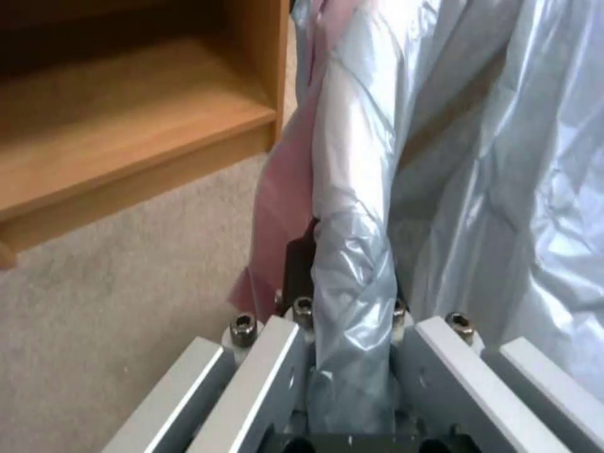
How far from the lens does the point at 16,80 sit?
0.445 m

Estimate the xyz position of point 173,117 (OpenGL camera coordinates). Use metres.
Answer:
(-0.186, 0.119, -0.447)

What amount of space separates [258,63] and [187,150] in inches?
5.93

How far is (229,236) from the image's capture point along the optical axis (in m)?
0.449

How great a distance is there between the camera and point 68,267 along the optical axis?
399 millimetres

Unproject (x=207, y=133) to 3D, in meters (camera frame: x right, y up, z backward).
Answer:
(-0.135, 0.100, -0.439)

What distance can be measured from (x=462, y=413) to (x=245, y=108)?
0.447 metres

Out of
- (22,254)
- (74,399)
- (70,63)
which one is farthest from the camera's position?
(70,63)

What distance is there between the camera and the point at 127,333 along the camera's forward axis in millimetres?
372

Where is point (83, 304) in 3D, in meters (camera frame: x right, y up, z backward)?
(-0.272, -0.073, -0.381)

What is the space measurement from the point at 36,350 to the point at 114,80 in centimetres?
30.1

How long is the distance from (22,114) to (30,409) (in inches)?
11.45

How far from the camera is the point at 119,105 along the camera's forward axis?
44.6 centimetres

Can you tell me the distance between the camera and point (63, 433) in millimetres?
321

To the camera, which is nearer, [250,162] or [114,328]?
[114,328]

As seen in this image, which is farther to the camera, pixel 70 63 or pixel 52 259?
pixel 70 63

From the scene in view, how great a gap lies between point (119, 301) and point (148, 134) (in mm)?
172

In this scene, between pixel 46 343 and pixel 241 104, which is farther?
pixel 241 104

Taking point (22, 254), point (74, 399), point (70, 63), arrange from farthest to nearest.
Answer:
1. point (70, 63)
2. point (22, 254)
3. point (74, 399)

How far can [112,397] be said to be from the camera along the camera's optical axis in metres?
0.341

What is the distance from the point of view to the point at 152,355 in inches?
14.39

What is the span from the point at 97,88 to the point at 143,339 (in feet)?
0.964

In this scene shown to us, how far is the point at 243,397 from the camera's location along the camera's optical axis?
0.070 metres
